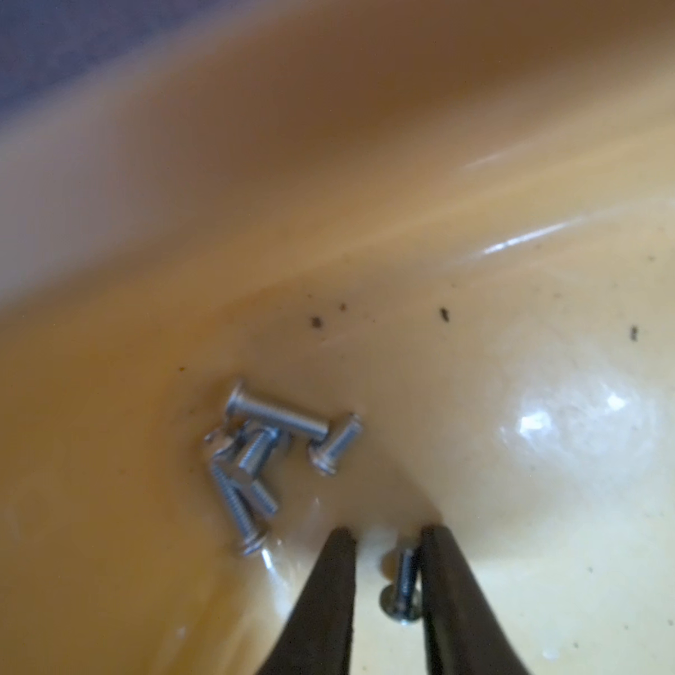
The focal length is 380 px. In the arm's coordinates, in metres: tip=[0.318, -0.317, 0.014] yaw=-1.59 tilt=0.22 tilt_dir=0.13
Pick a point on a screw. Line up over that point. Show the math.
Screw: pixel (327, 453)
Where the gripper would land: (381, 547)
Gap right in the picture ≈ -0.012 m
Gap up in the picture ≈ 0.027 m
Picture right, in the arm's axes = (cos(yaw), sin(yaw)) = (cos(-1.59), sin(-1.59)) = (-0.019, -1.000)
Picture up, in the arm's axes = (-sin(yaw), cos(yaw)) = (1.000, -0.019)
Move = gap right · picture right + gap up · picture up = -0.012 · (-0.019, -1.000) + 0.027 · (1.000, -0.019) = (0.027, 0.011) m
Goal = tip + move = (0.318, -0.317) + (0.027, 0.011) = (0.345, -0.306) m
Length of the move = √(0.027² + 0.011²) = 0.029 m
Lined up to begin with (within 0.02 m)? 0.029 ≥ 0.02, so no
